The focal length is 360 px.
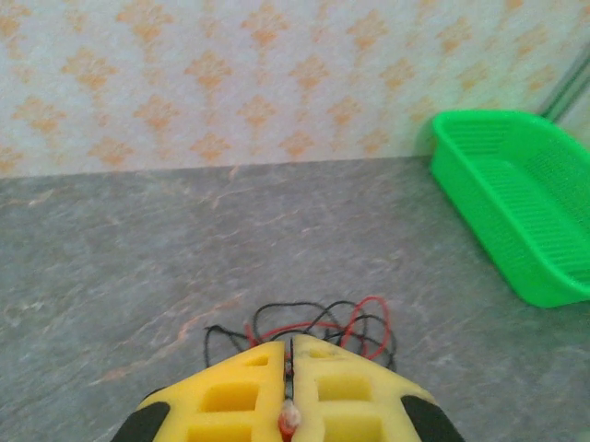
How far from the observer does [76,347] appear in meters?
0.379

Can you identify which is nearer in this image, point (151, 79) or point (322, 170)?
point (151, 79)

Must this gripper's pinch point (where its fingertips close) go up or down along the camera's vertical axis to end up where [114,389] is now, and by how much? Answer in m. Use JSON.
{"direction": "down", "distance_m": 0.133}

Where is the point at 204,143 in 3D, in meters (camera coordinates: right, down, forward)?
(-0.133, -0.121, 0.557)

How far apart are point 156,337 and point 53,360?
100 millimetres

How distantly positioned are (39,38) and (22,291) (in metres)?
0.285

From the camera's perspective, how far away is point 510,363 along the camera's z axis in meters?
0.443

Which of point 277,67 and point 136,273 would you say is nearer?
point 136,273

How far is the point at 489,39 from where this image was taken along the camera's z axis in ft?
1.796

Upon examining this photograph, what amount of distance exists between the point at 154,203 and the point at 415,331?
395 mm

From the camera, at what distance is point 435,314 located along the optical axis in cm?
47.2

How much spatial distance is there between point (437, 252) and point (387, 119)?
240 millimetres

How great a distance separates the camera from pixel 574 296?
435mm

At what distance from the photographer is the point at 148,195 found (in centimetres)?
53.1

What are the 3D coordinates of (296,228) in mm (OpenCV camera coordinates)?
(9, 10, 532)

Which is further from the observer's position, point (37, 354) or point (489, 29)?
point (489, 29)

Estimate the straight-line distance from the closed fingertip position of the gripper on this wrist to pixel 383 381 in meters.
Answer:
0.031

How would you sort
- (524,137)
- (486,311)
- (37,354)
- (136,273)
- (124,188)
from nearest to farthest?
(37,354)
(136,273)
(486,311)
(124,188)
(524,137)

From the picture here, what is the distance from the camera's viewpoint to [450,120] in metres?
0.626

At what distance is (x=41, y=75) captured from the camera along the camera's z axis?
429 millimetres

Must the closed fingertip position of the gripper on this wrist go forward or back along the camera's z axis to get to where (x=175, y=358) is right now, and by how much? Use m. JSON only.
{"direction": "forward", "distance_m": 0.294}

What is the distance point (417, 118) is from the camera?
2.073 feet

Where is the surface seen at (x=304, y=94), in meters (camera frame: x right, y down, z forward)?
(0.021, -0.191, 0.540)

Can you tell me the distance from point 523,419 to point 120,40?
63.2cm

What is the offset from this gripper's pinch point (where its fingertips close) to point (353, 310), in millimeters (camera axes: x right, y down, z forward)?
(78, 78, 364)

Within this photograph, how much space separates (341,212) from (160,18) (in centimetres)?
35.3

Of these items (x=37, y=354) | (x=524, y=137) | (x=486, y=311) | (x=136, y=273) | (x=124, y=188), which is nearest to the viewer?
(x=37, y=354)
